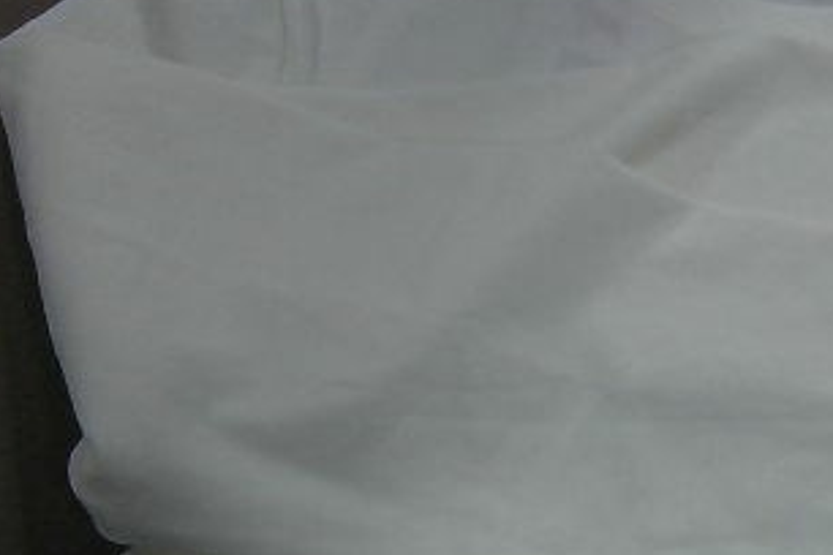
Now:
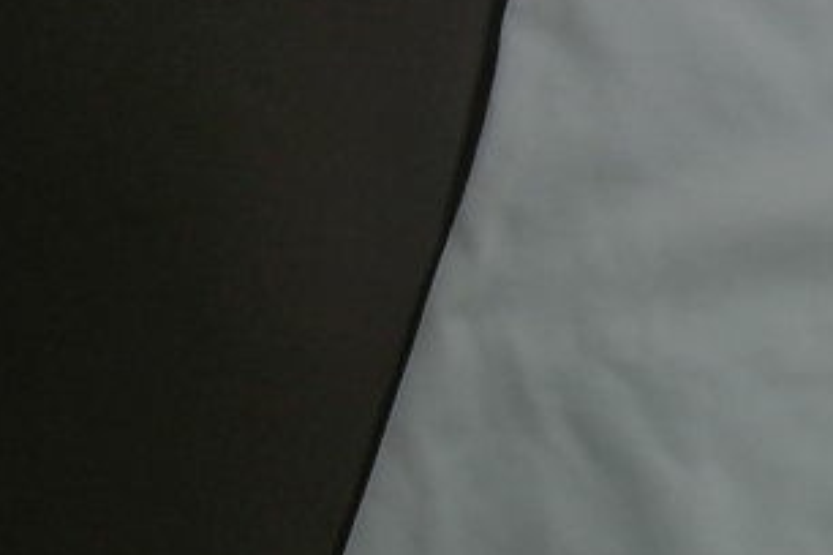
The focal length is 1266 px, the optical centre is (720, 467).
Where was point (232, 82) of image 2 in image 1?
out of view
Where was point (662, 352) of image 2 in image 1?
out of view
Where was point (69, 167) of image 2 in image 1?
out of view
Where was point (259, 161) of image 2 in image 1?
out of view
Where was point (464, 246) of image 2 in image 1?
out of view
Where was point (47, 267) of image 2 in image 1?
out of view
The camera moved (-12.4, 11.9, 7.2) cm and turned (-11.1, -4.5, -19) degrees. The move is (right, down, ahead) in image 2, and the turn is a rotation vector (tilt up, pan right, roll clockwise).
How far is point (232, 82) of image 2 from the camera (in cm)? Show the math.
Match in image 1: out of view, so can't triangulate
Estimated depth ≈ 22.9 cm
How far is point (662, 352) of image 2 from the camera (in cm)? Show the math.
Match in image 1: out of view, so can't triangulate
Estimated depth ≈ 24.4 cm
